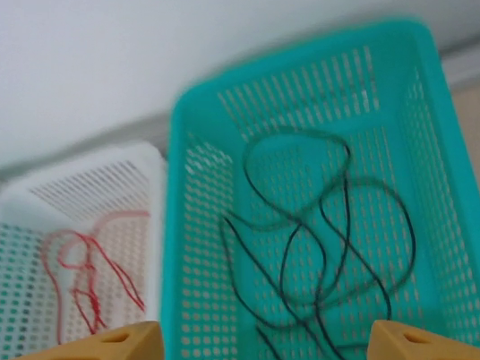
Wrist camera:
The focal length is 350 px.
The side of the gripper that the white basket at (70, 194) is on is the left.
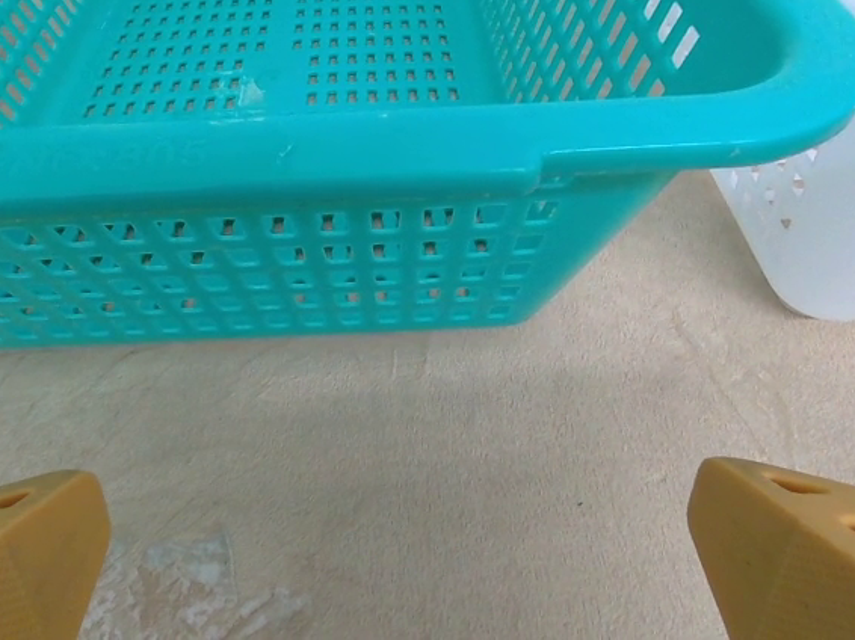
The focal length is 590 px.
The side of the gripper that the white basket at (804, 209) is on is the right.
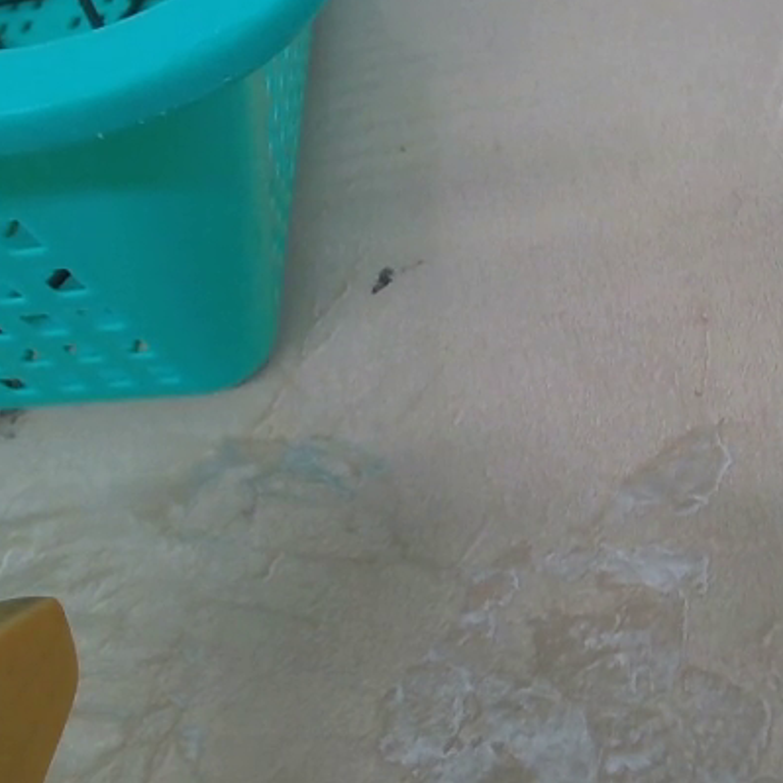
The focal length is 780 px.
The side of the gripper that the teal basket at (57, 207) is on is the left.
